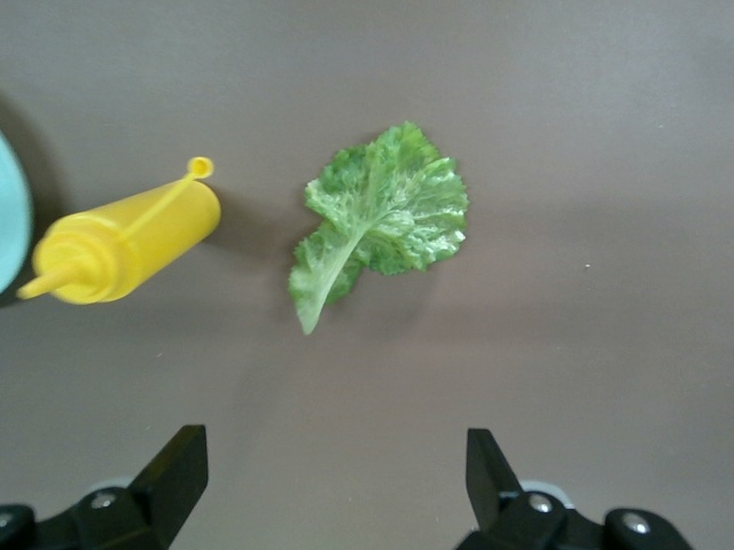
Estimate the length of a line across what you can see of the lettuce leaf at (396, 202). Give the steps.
Real size: about 14.1 cm
Opposite edges: (295, 258), (455, 171)
Size in the image = sqrt((455 - 295)^2 + (258 - 171)^2) = 182 px
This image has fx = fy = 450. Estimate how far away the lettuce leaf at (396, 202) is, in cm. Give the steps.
Depth = focal length * real size / size in the image = 450 * 14.1 / 182 = 34.9 cm
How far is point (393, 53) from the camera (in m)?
0.32
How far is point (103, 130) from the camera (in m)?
0.33
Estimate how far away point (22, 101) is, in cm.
32.3
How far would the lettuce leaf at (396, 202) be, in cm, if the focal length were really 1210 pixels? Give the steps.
Depth = focal length * real size / size in the image = 1210 * 14.1 / 182 = 93.7 cm
